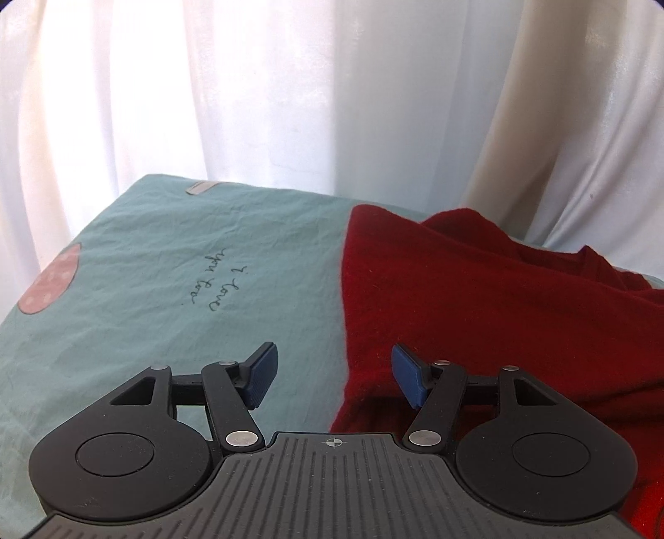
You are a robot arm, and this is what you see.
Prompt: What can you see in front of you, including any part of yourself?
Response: Red cloth, blue-green fabric, pale curtains, your black gripper

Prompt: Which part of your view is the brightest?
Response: The upper left is the brightest, where light comes through the pale curtain.

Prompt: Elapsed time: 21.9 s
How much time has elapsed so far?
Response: 21.9 seconds

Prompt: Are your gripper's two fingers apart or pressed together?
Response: They are apart, with a clear gap between the tips.

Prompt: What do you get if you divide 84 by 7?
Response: 84 divided by 7 is 12.

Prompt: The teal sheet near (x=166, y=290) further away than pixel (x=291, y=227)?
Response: Nope.

